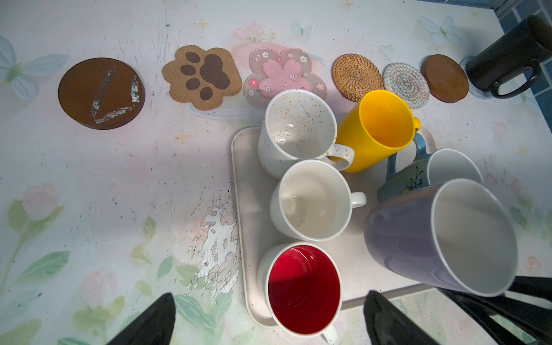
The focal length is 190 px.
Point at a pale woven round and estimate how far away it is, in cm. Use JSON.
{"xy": [406, 85], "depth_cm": 40.0}
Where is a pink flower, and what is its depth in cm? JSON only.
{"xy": [281, 75], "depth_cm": 35.5}
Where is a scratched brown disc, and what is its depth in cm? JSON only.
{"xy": [101, 93], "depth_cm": 28.1}
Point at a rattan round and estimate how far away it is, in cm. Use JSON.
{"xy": [356, 76], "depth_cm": 38.2}
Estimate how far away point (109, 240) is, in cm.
25.0
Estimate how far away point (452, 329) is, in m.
0.300
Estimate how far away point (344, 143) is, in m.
0.273
